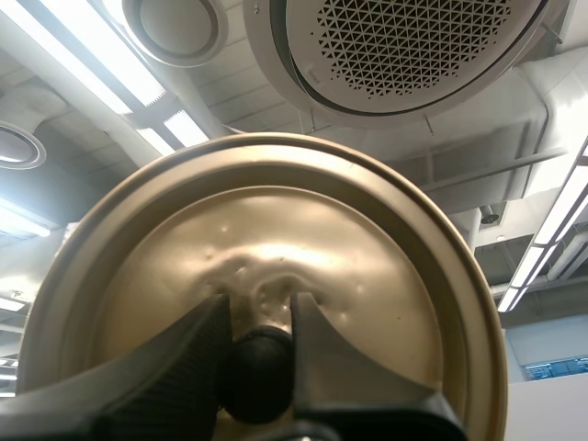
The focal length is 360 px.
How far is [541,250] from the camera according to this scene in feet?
7.249

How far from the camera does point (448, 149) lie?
161.7cm

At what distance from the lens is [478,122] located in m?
1.496

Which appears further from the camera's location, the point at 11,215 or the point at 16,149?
the point at 11,215

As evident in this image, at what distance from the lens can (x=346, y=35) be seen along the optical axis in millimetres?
1010

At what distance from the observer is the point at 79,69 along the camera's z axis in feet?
3.393

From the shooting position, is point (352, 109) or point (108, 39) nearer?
point (108, 39)

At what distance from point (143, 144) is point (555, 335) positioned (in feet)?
13.087

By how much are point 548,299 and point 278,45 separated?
3.865m

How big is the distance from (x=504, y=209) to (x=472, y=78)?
5.437ft

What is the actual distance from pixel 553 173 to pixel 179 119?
1801 mm

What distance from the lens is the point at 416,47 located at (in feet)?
3.460

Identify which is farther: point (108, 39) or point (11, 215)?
point (11, 215)

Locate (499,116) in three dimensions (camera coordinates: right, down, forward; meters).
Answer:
(0.826, -0.429, 1.473)

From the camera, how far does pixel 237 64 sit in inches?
81.69

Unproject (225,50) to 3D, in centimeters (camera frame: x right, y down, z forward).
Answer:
(-42.2, -95.0, 199.4)

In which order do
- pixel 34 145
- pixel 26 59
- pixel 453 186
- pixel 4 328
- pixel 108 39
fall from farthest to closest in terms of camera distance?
pixel 4 328
pixel 453 186
pixel 34 145
pixel 26 59
pixel 108 39

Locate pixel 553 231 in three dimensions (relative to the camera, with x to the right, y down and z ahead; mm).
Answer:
(1449, 73, 2027)

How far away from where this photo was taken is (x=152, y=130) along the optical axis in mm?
1254

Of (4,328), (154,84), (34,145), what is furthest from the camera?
(4,328)

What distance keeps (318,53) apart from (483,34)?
48.9 centimetres

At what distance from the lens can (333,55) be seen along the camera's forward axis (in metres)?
1.063

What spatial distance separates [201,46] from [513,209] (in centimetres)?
237.6
